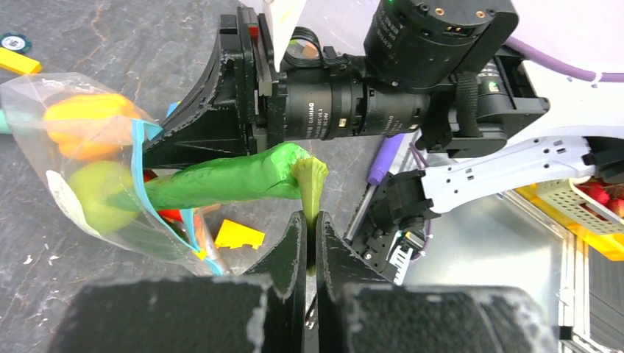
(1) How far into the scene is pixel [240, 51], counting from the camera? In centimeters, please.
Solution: 17.0 cm
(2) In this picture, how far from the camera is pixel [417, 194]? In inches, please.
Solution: 18.7 in
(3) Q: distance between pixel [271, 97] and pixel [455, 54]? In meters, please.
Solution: 0.101 m
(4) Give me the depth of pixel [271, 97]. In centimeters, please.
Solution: 17.4 cm
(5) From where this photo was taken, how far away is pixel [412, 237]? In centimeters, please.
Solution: 60.5 cm
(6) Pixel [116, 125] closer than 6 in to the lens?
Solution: no
